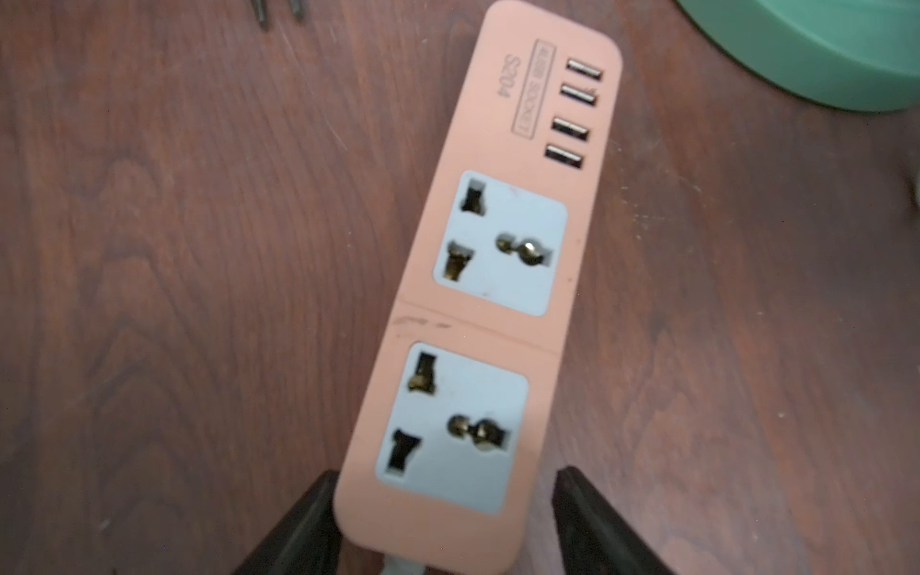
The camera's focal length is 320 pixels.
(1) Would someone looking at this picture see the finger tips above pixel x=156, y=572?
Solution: Yes.
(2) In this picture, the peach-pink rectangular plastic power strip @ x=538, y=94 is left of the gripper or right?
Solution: Going by the photo, right.
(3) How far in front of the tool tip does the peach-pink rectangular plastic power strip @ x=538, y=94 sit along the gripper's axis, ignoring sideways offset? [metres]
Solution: 0.051 metres.
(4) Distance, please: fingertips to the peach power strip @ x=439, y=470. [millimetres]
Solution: Distance is 24 millimetres.
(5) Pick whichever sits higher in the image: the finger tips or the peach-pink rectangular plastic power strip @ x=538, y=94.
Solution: The peach-pink rectangular plastic power strip @ x=538, y=94 is higher in the image.
